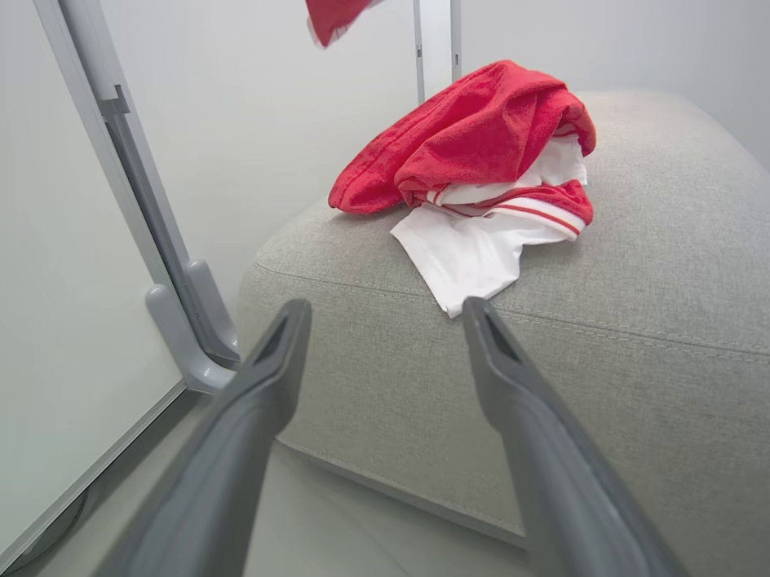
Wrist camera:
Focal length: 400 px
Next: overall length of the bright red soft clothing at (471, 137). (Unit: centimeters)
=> 22 cm
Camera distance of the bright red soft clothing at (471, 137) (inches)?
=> 13 in
